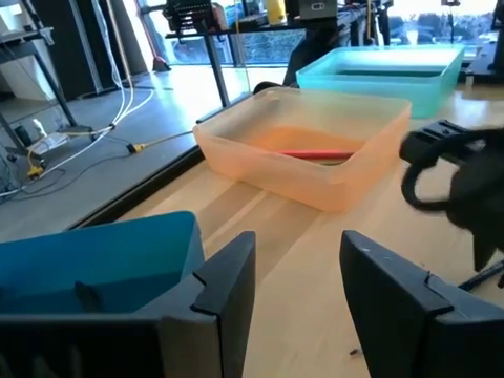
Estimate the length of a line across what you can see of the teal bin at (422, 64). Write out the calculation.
True size ≈ 27.3 cm
Edge pixels: (298, 84), (457, 80)
Size in pixels = √((457 - 298)² + (84 - 80)²) = 159 px
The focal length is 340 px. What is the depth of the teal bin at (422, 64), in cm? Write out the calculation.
Distance = focal length × true size / size in pixels = 340 × 27.3 / 159 = 58.4 cm
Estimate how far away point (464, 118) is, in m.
0.52
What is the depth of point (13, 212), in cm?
247.8
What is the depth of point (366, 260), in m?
0.08
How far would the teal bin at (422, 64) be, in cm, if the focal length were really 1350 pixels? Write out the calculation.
Distance = focal length × true size / size in pixels = 1350 × 27.3 / 159 = 231.8 cm
